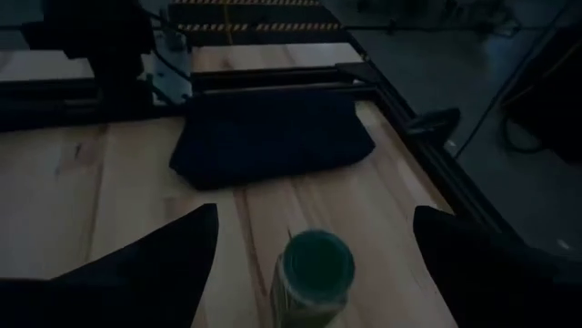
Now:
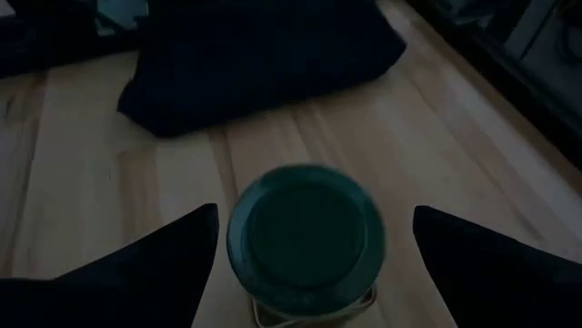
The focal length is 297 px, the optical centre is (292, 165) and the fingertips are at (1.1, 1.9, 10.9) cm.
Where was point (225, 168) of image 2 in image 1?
[244, 218]
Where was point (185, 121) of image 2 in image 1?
[219, 181]
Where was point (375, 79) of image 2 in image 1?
[351, 165]
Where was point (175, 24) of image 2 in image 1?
[215, 106]
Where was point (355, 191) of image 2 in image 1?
[343, 244]
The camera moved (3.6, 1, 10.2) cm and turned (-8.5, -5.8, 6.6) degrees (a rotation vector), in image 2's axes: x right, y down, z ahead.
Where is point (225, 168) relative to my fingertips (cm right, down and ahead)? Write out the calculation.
Same point in image 1: (244, 218)
Lens distortion: small
With the camera's turn undone = (244, 218) rotated by (8.5, 5.8, -6.6) degrees = (279, 176)
Disparity in x = 279 - 225 = 54 px
Pixels from centre = 279 - 292 = -13 px
Depth = (focal length * move right - pixels from centre * move ahead) / disparity = (297 * 3.6 - (-13) * 10.2) / 54 = (1069.2 - (-132.6)) / 54 = 1201.8 / 54 = 22.3 cm
Right of the camera = (x - centre x) * depth / focal length = (225 - 292) * 22.3 / 297 = -5.0 cm
Down from the camera = (y - centre y) * depth / focal length = (168 - 165) * 22.3 / 297 = 0.2 cm
Offset = (right, down, depth) - fingertips = (-5.0, 0.2, 22.3) - (1.1, 1.9, 10.9) = (-6.1, -1.7, 11.4) cm
Between the fingers? no
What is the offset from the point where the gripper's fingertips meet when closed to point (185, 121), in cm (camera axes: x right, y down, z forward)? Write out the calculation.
Same point in image 1: (219, 181)
Lens distortion: small
With the camera's turn undone = (219, 181) rotated by (8.5, 5.8, -6.6) degrees = (250, 143)
Disparity in x = 250 - 185 = 65 px
Pixels from centre = 250 - 292 = -42 px
Depth = (focal length * move right - pixels from centre * move ahead) / disparity = (297 * 3.6 - (-42) * 10.2) / 65 = (1069.2 - (-428.4)) / 65 = 1497.6 / 65 = 23.0 cm
Right of the camera = (x - centre x) * depth / focal length = (185 - 292) * 23.0 / 297 = -8.3 cm
Down from the camera = (y - centre y) * depth / focal length = (121 - 165) * 23.0 / 297 = -3.4 cm
Offset = (right, down, depth) - fingertips = (-8.3, -3.4, 23.0) - (1.1, 1.9, 10.9) = (-9.4, -5.3, 12.1) cm
Between the fingers? no
